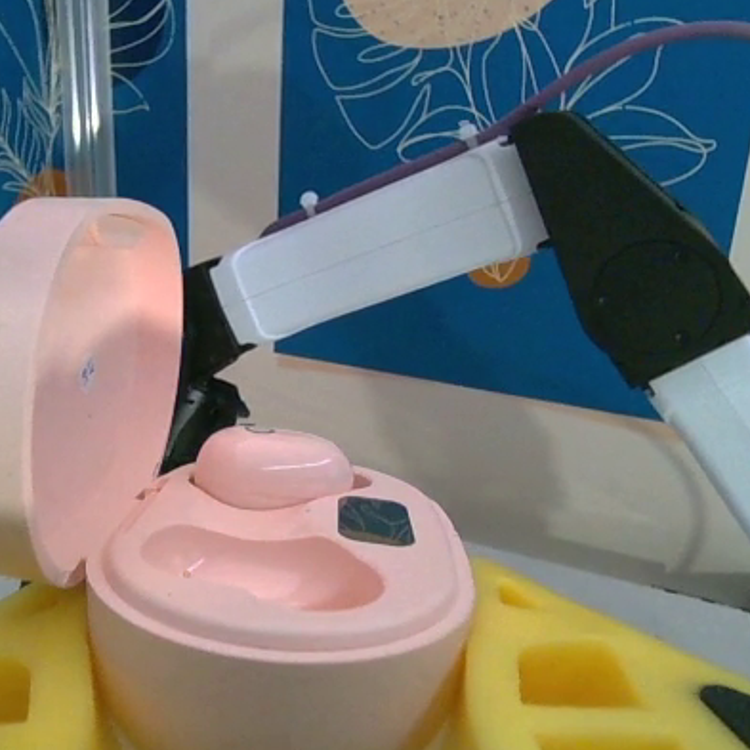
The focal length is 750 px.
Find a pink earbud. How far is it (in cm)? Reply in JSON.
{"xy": [252, 468], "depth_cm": 8.6}
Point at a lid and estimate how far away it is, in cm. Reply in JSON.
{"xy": [39, 361], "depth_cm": 6.0}
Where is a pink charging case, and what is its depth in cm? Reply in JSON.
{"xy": [229, 657], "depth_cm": 5.9}
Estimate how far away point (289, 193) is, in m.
0.787
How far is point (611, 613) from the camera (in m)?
0.610
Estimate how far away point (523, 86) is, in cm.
66.3
